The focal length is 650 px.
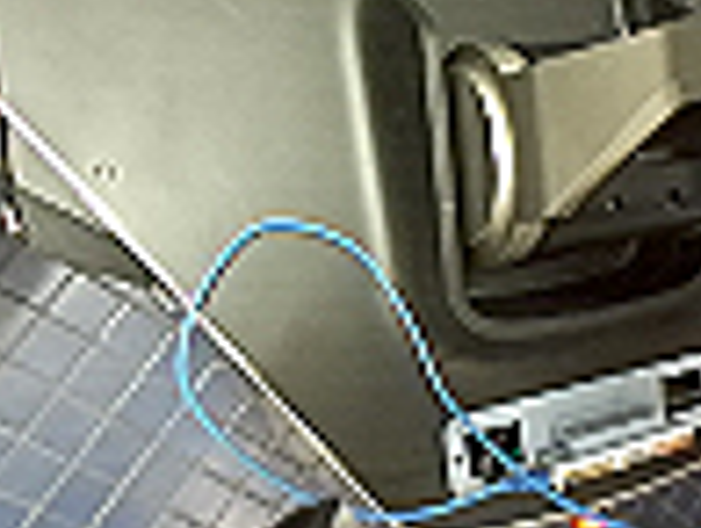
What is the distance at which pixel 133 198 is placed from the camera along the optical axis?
353 mm

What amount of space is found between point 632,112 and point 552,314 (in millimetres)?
186

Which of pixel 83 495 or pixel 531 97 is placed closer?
pixel 531 97

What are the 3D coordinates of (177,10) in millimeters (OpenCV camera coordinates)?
(-92, -136, 365)

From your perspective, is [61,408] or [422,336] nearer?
[422,336]

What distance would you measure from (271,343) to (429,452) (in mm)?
120

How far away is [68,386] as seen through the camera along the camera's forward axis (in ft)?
2.146

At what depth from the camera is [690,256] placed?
0.435 m

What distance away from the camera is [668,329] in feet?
1.450

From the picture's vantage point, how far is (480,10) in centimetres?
44.6

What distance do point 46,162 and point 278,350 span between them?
15.2 centimetres

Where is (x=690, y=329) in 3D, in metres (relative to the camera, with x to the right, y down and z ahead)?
(0.249, 0.048, 0.447)

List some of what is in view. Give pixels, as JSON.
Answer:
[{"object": "blue cable", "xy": [393, 300]}]

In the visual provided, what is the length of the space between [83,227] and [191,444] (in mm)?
353

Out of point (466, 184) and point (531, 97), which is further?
point (466, 184)

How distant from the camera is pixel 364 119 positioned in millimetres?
382

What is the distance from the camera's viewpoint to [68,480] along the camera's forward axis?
2.166ft

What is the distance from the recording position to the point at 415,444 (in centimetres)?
39.2
